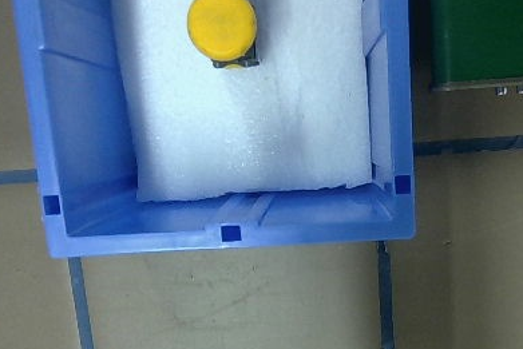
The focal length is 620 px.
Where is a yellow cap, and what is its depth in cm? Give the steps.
Pixel: (221, 18)
Edge pixels: (187, 24), (256, 24)
Size in pixels = 256 - 187 = 69 px
Actual size ≈ 3.8 cm
Depth = focal length × actual size / size in pixels = 620 × 3.8 / 69 = 34.1 cm
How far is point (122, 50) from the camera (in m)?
0.417
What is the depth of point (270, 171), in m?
0.434
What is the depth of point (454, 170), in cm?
47.2
